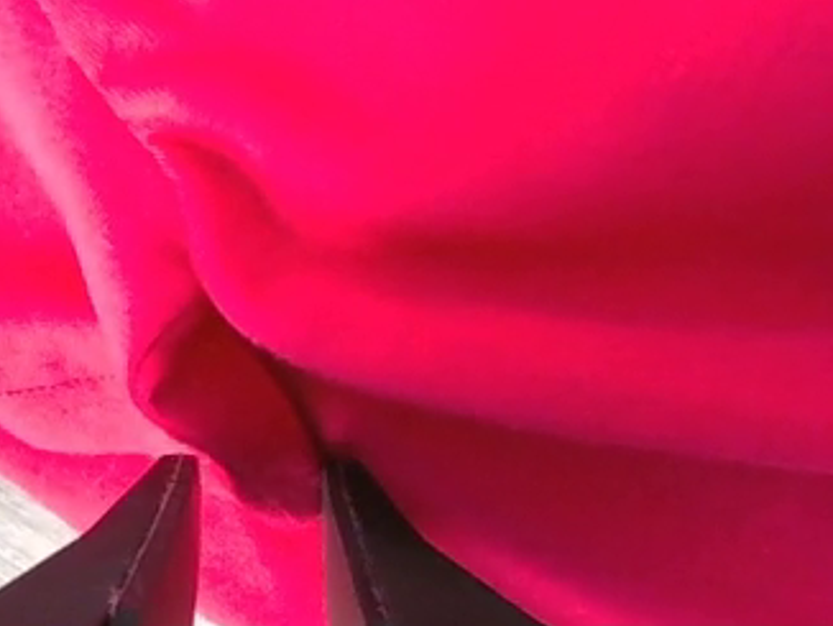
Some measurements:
<question>In 3D, how far are the fingertips from the shirt @ (x=479, y=52)?
Options: 59.7 cm | 7.1 cm | 29.3 cm | 14.4 cm</question>
<answer>7.1 cm</answer>
